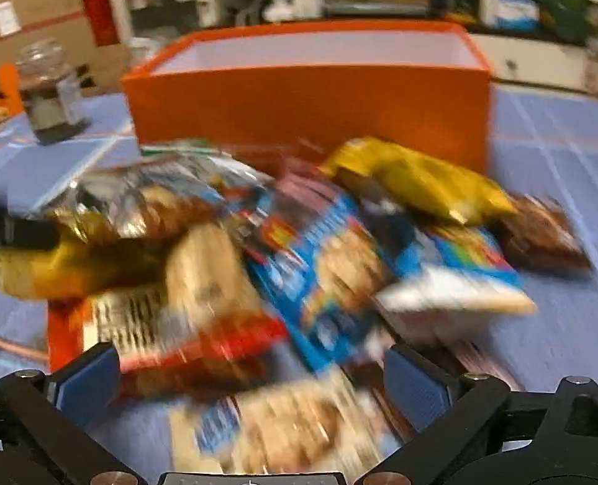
Please tell me the depth of the point at (23, 200) as seen from the camera. Reply in plain English.
Answer: 41 centimetres, roughly.
In this image, is the point at (201, 245) over 40 centimetres away from the camera? (Y/N)
Answer: N.
How much distance separates the camera from the point at (20, 321)? Reply in plain English.
Answer: 27 centimetres from the camera.
Say the depth of the point at (451, 194). Reply in plain English.
Answer: 26 centimetres or so.
